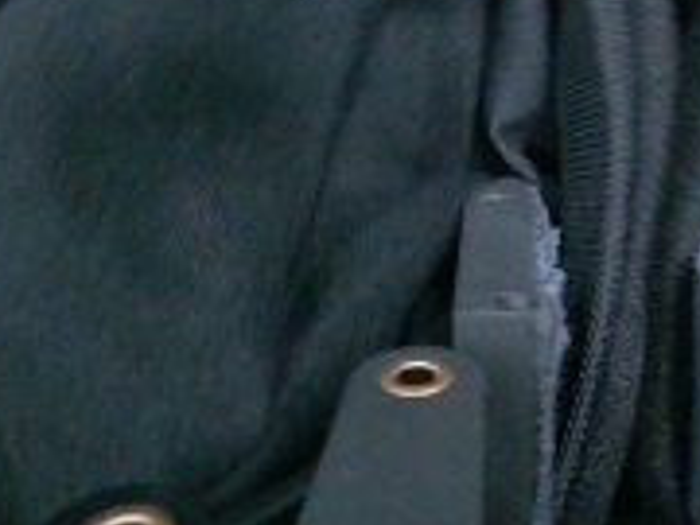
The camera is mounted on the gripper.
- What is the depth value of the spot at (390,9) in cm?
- 9.6 centimetres.
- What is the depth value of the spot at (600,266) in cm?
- 7.8 centimetres.
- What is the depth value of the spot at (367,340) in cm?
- 9.7 centimetres.
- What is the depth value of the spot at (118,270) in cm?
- 10.2 centimetres.
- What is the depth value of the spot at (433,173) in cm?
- 9.7 centimetres.
